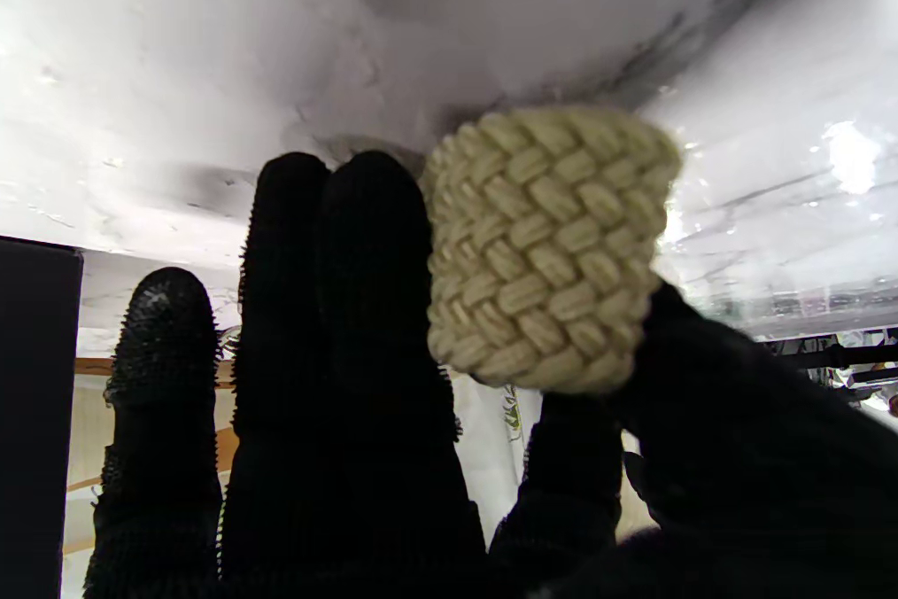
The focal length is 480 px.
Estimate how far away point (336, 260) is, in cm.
7.7
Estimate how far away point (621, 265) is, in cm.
6.7
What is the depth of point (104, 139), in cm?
9.4
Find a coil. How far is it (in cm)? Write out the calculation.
Position in the image: (547, 245)
Opposite edges: (529, 388), (558, 106)
Size in pixels = sqrt((558 - 529)**2 + (388 - 106)**2) = 283 px
Physical size ~ 4.1 cm
Depth = focal length * physical size / size in pixels = 480 * 4.1 / 283 = 7.0 cm
